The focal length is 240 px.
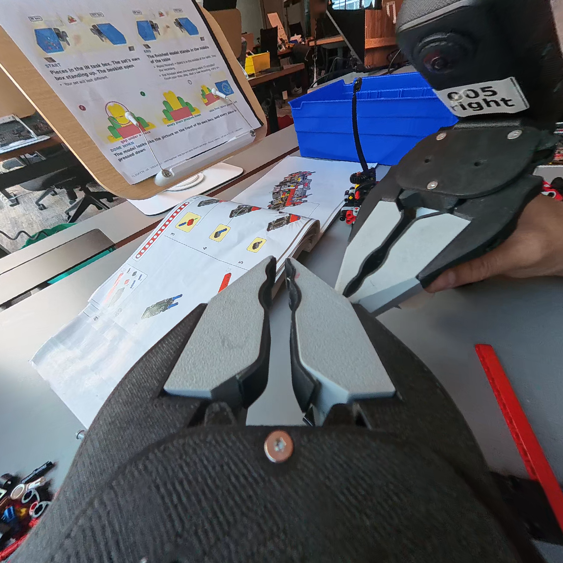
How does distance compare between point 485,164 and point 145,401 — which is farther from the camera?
point 485,164

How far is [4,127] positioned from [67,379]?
1.56 meters

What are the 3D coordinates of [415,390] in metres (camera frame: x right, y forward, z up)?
(0.037, 0.064, -0.030)

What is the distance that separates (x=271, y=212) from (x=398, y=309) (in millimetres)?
184

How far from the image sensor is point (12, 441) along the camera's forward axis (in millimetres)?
184

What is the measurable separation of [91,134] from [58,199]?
3260mm

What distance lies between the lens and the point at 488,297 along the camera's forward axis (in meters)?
0.21

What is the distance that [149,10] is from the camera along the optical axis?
35.8 cm

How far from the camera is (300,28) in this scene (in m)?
4.97

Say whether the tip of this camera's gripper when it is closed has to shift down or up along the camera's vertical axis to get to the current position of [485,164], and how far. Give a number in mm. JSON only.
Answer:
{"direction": "up", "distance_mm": 50}

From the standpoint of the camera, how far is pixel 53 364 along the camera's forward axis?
226mm

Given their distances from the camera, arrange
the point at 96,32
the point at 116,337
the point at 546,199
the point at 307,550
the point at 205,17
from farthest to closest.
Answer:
1. the point at 205,17
2. the point at 96,32
3. the point at 116,337
4. the point at 546,199
5. the point at 307,550

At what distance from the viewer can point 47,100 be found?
28.5 cm

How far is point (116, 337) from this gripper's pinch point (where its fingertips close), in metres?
0.20

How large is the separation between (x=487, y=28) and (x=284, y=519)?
163 mm

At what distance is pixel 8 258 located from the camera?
39.8 cm

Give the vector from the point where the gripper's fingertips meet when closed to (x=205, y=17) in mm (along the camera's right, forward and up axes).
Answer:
(-132, 260, 445)

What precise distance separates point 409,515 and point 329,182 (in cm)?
42.7

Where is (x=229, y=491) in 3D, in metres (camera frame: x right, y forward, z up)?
(-0.010, 0.044, -0.039)

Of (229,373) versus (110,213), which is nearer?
(229,373)

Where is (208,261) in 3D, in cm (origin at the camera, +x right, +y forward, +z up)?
(-8.4, 27.3, 2.4)

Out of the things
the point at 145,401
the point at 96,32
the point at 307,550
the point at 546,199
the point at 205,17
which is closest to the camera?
the point at 307,550

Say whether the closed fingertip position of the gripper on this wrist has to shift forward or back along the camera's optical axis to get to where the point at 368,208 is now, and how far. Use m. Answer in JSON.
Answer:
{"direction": "forward", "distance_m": 0.024}

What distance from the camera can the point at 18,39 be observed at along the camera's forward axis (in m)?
0.27

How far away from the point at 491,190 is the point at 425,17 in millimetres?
83

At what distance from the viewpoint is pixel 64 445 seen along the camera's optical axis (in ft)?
0.58

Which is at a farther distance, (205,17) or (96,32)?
(205,17)
